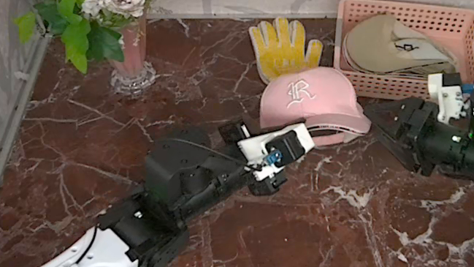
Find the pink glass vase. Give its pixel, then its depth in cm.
(134, 76), 108.6 cm
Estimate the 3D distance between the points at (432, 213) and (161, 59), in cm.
62.8
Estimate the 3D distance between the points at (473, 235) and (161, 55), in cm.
70.9
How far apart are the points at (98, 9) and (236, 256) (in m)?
0.461
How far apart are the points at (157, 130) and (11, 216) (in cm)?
29.0
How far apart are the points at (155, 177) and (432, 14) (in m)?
0.798
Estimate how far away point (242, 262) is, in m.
0.881
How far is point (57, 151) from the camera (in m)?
1.013
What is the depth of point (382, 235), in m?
0.908
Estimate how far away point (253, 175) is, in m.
0.652
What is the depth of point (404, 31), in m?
1.169
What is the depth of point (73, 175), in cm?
98.1
